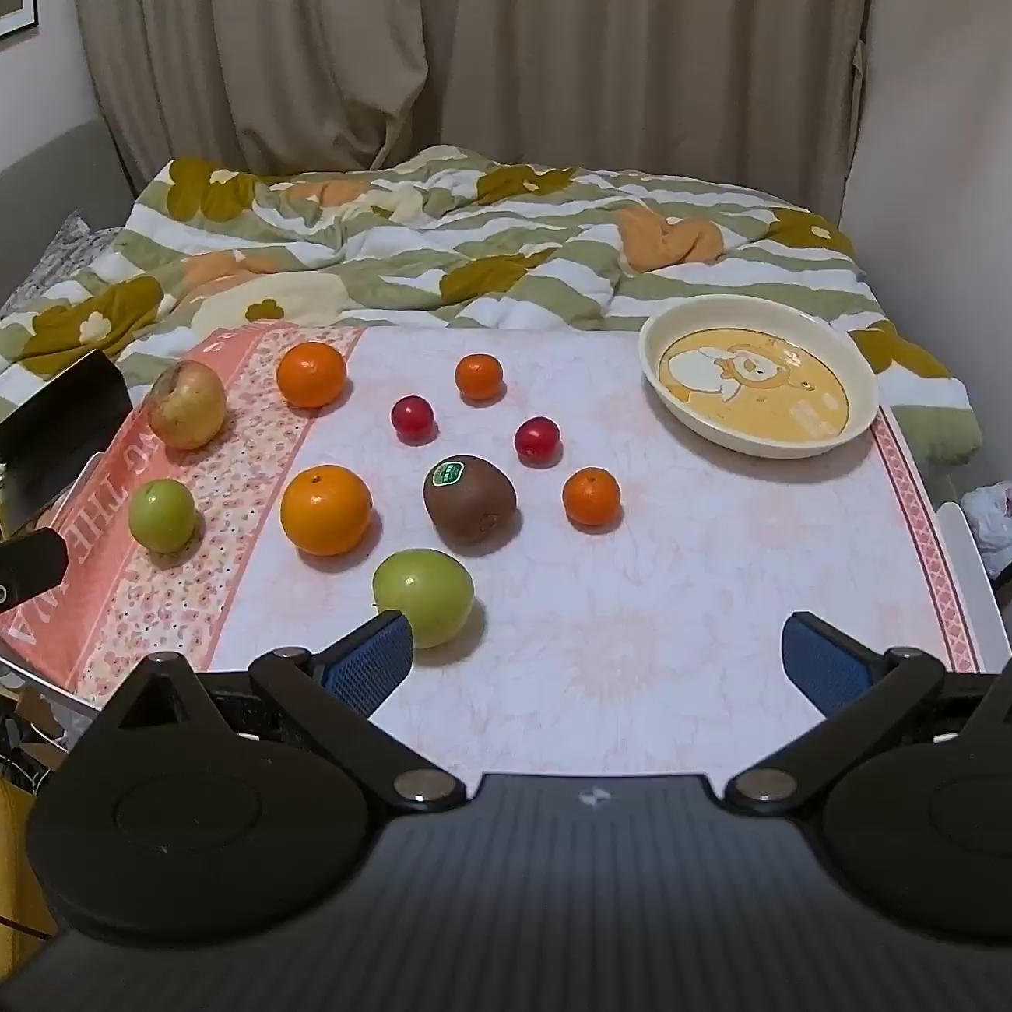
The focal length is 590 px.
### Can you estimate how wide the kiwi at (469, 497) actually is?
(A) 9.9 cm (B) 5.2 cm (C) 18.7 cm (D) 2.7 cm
B

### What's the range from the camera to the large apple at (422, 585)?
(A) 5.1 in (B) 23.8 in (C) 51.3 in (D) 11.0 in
D

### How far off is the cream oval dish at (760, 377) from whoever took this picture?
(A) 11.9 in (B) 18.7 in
B

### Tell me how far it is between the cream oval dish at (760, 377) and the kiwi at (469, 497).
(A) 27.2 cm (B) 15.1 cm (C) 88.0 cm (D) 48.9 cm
A

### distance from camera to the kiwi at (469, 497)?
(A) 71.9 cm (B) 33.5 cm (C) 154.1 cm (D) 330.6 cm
B

